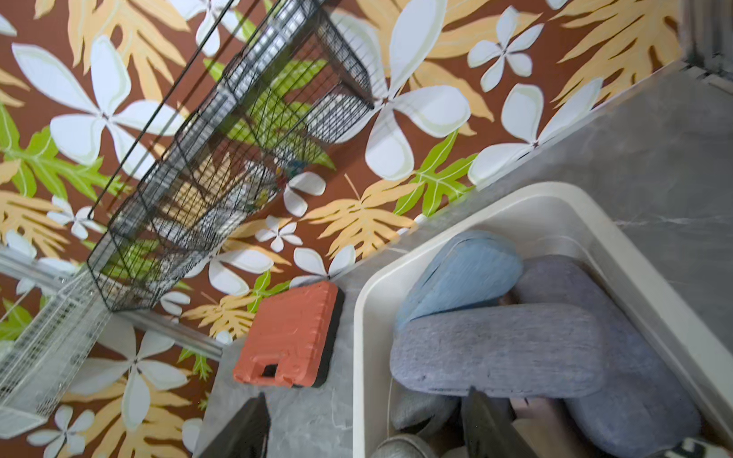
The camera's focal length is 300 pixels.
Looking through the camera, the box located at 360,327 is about 12.2 inches away.
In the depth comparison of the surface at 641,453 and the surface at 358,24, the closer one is the surface at 641,453.
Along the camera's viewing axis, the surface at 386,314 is 13.3 inches out.
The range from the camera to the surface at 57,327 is 24.6 inches.
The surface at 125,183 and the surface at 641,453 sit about 28.9 inches from each other.
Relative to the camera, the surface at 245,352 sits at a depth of 26.5 inches.
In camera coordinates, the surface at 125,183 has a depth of 21.5 inches.
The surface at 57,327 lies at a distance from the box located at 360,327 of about 29.3 inches.
